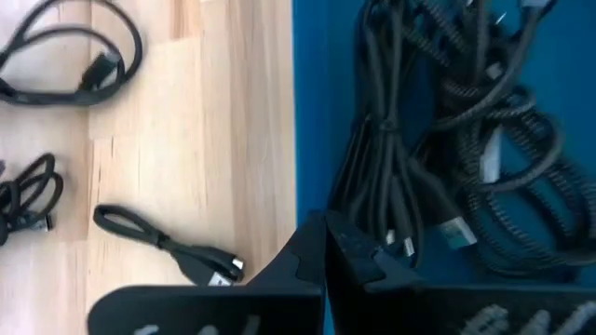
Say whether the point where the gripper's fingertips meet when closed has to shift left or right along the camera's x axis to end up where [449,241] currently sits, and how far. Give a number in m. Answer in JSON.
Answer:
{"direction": "right", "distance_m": 0.059}

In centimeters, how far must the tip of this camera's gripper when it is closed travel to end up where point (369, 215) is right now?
3.6

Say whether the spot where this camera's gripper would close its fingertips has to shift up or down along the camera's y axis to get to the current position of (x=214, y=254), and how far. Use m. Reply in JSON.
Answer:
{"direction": "down", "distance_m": 0.033}

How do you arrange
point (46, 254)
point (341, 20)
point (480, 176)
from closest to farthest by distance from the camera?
1. point (480, 176)
2. point (341, 20)
3. point (46, 254)

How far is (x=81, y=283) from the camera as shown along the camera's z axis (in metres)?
0.209

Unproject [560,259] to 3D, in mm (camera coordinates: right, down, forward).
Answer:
(115, 39, 130)

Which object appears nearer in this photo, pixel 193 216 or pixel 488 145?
pixel 488 145

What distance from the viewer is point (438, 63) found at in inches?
5.54

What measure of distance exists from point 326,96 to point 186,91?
10.2cm

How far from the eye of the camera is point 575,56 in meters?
0.164

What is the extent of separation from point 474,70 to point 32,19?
316mm

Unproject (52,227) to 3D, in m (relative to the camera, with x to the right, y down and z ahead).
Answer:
(-0.178, 0.042, 0.219)

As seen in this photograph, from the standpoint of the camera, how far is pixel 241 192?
7.63 inches

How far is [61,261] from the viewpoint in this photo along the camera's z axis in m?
0.215

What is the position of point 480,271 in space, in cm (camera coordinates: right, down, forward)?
(9.3, 5.1, 15.0)

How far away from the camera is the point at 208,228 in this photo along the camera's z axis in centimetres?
19.5

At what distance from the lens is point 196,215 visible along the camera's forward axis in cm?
19.8

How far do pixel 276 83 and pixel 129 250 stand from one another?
0.150 meters

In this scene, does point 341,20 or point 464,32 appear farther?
point 341,20

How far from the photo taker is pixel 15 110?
0.791 feet

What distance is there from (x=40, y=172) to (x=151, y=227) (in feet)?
0.357

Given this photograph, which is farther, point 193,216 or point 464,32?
point 193,216

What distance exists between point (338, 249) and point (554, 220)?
13.0cm

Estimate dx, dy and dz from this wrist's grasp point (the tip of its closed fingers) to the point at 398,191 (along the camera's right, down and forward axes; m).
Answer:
(0.035, -0.009, 0.025)

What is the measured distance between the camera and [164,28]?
222 millimetres

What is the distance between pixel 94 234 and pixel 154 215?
0.162 ft

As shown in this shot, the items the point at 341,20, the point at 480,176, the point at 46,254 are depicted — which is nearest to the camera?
the point at 480,176
